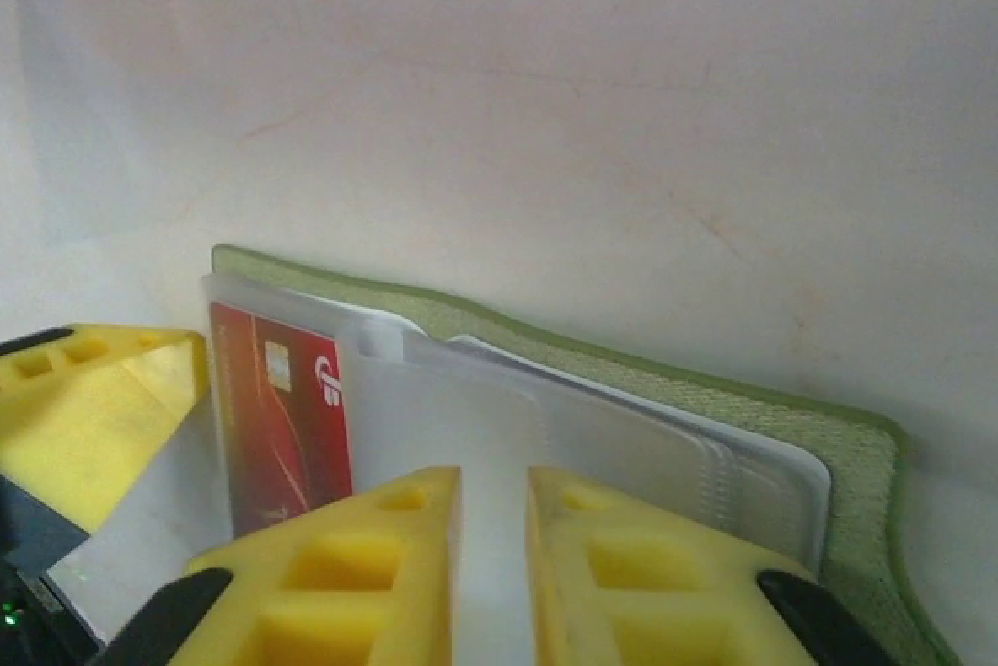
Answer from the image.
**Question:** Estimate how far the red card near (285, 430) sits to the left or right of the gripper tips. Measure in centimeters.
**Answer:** 4.8 to the left

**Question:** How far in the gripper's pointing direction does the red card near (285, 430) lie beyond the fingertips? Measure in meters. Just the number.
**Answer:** 0.049

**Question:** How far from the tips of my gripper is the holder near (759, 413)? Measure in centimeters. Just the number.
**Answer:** 3.9

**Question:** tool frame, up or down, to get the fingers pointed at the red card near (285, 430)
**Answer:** down

